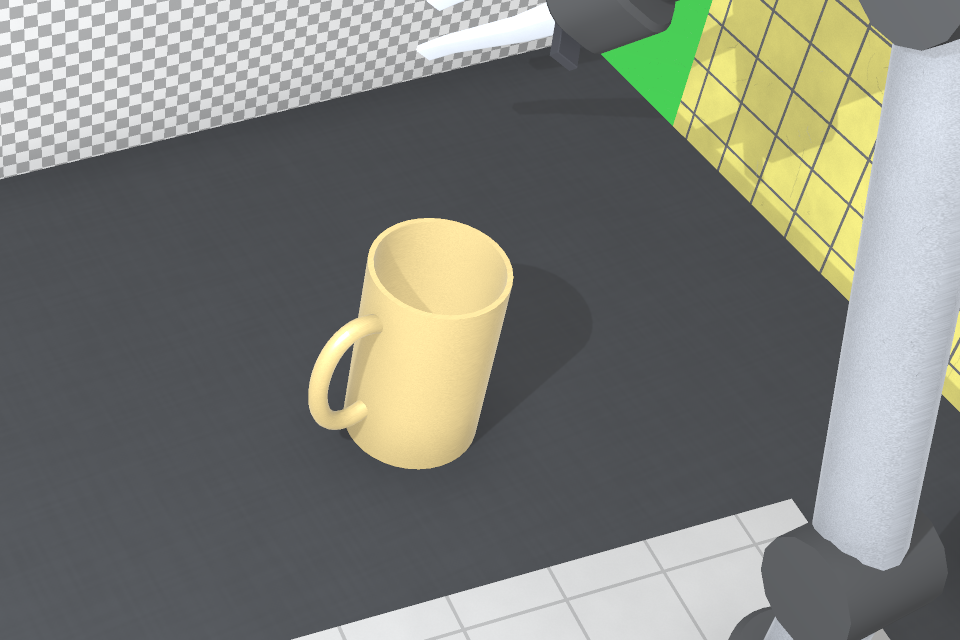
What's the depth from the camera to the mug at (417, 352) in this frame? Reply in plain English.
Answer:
Its depth is about 804 millimeters.
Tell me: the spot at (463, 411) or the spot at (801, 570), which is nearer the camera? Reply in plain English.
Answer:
The spot at (801, 570) is closest.
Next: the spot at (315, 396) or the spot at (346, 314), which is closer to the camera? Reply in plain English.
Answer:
Looks like the spot at (315, 396).
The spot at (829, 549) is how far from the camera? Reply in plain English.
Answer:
Maybe 692 millimeters.
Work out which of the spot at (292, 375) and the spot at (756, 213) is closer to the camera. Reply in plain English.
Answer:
Pretty sure it's the spot at (292, 375).
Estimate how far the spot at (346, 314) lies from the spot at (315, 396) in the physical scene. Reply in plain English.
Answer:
About 138 millimeters apart.
